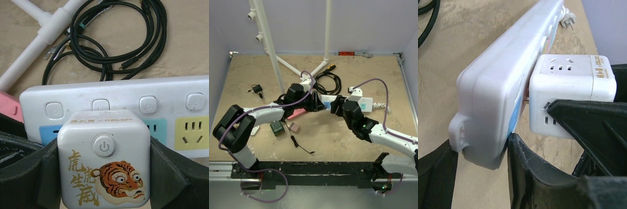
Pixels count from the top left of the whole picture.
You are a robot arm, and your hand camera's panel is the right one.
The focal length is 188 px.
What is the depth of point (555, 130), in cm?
14.8
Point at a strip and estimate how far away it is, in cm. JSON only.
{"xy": [495, 91], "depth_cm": 9.2}
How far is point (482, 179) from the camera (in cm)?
25.2
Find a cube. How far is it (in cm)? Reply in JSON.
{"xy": [569, 82], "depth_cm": 12.7}
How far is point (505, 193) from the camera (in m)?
0.276
